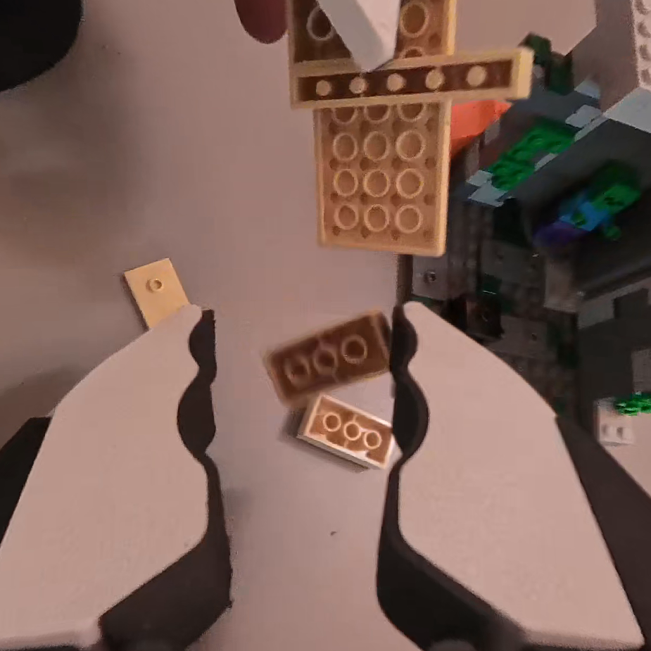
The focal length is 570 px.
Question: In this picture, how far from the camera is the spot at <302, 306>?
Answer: 213 millimeters

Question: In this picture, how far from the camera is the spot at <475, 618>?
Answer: 64 millimeters

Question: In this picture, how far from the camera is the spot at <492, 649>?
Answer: 63 millimeters

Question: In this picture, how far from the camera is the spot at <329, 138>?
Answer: 133 millimeters

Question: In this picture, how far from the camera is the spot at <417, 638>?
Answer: 74 millimeters

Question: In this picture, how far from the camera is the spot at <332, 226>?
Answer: 140 millimeters

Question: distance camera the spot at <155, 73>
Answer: 216 millimeters

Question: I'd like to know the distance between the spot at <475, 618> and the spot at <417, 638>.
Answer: 14 millimeters

